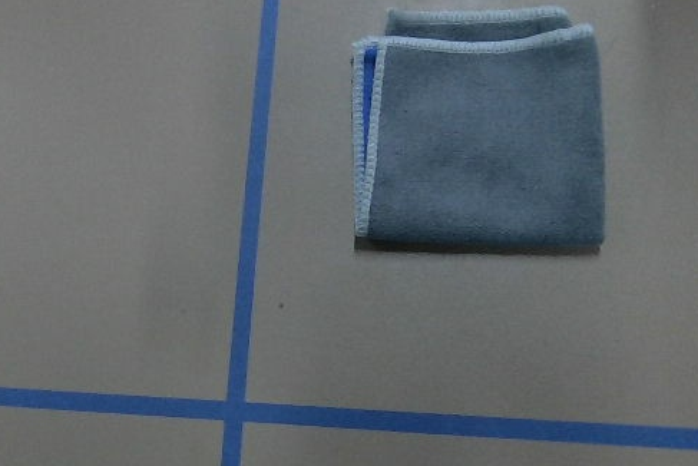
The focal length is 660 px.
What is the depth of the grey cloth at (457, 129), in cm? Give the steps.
Real size: about 12.9 cm
Edge pixels: (355, 131), (601, 127)
Size in the image = sqrt((601 - 355)^2 + (131 - 127)^2) = 246 px
Distance from the camera = focal length * real size / size in the image = 660 * 12.9 / 246 = 34.6 cm
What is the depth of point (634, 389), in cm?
32.6
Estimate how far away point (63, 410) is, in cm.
36.1
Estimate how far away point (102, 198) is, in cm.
38.9
